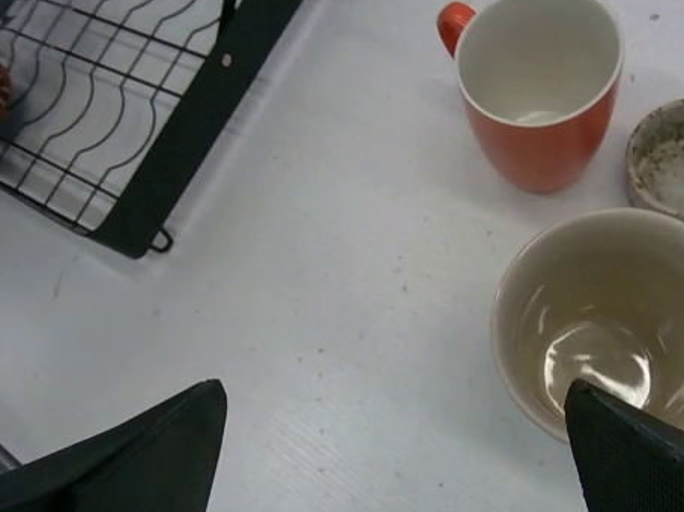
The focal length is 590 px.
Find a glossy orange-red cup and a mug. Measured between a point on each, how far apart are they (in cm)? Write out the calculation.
Glossy orange-red cup: at (537, 56), depth ≈ 32.4 cm
Mug: at (623, 299), depth ≈ 28.7 cm
Gap across the image ≈ 13.9 cm
Depth gap = 32.4 - 28.7 = 3.7 cm
Total distance = √(gap across the image² + depth gap²) = √(13.9² + 3.7²) = 14.4 cm
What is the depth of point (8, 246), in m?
0.486
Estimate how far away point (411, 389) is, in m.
0.367
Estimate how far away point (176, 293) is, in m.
0.430
